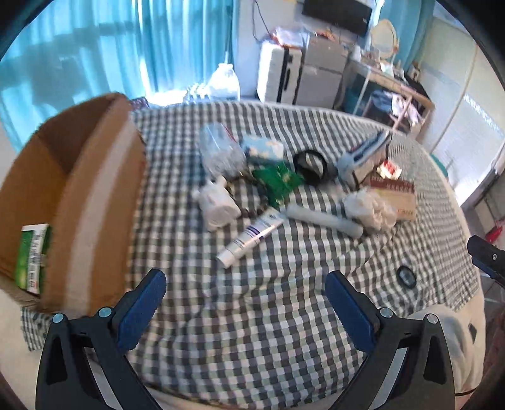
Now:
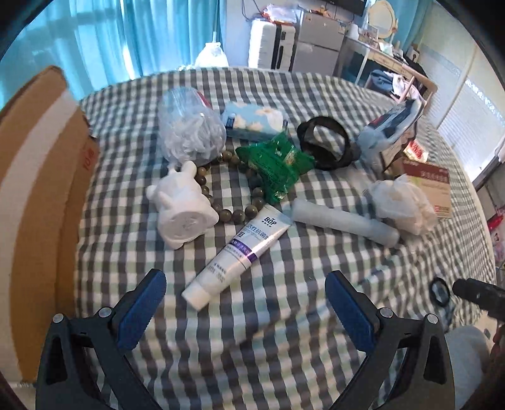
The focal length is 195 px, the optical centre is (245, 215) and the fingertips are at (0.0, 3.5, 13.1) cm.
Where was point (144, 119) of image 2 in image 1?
[182, 141]
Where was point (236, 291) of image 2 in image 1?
[249, 258]
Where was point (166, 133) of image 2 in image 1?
[206, 157]
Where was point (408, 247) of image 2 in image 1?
[373, 239]
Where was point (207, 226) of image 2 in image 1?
[234, 217]
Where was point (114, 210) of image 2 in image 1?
[165, 205]
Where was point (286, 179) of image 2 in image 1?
[283, 191]
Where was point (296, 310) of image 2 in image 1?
[288, 272]
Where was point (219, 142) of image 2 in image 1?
[241, 165]
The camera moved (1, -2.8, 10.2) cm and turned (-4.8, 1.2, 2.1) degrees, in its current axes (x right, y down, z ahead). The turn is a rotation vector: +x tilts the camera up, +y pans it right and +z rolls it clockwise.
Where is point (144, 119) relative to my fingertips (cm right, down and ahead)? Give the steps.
Match in image 1: (182, 141)
Lens distortion: too large to triangulate
Depth by eye ≈ 22.5 cm
Right of the camera ≈ -14.4 cm
Down from the camera ≈ -13.8 cm
Offset = (right, down, depth) - fingertips = (-14.4, -13.8, 22.5) - (0.0, 3.5, 13.1) = (-14.4, -17.3, 9.4) cm
Between the fingers? no
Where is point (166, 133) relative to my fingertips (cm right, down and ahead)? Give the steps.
Match in image 1: (206, 157)
Lens distortion: too large to triangulate
Depth by eye ≈ 17.5 cm
Right of the camera ≈ -8.1 cm
Down from the camera ≈ -8.4 cm
Offset = (right, down, depth) - fingertips = (-8.1, -8.4, 17.5) - (0.0, 3.5, 13.1) = (-8.1, -11.9, 4.4) cm
Between the fingers? no
